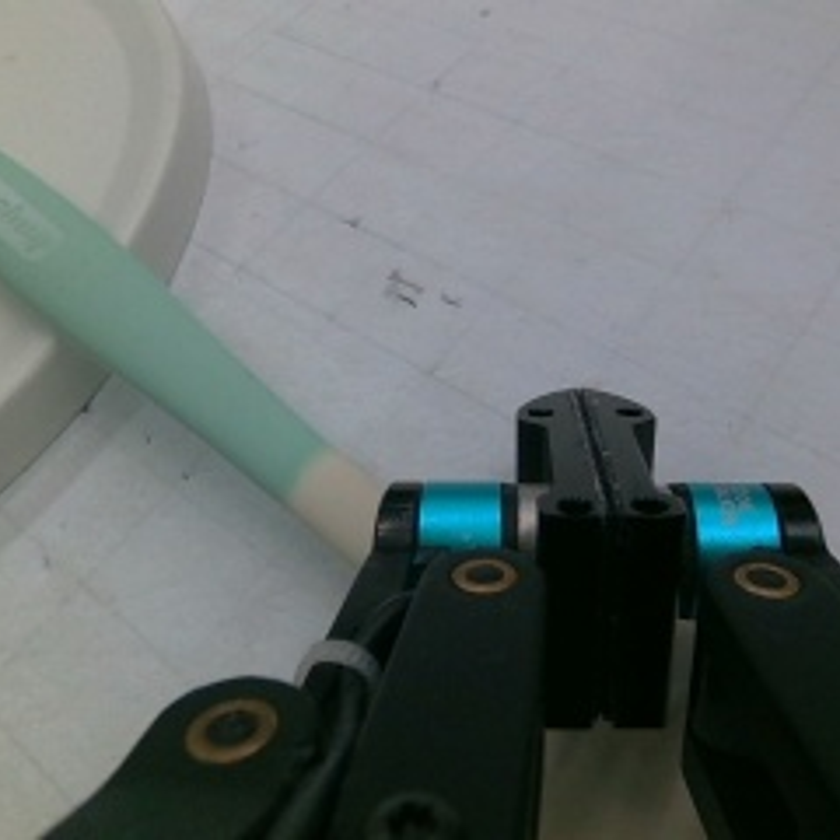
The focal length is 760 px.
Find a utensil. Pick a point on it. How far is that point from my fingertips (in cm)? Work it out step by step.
Where the fingertips would meet: at (574, 463), depth ~ 11.2 cm
Utensil: at (92, 316), depth ~ 12.1 cm
Ahead = object depth - fingertip depth = 12.1 - 11.2 = 0.9 cm
Right of the fingertips ~ -7.6 cm
Down from the fingertips ~ -2.3 cm
Straight-line distance = sqrt(ahead**2 + right**2 + down**2) = sqrt(0.9**2 + (-7.6)**2 + (-2.3)**2) = 8.0 cm
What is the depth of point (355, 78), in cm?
17.3
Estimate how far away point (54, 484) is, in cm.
12.6
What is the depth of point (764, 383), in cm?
12.3
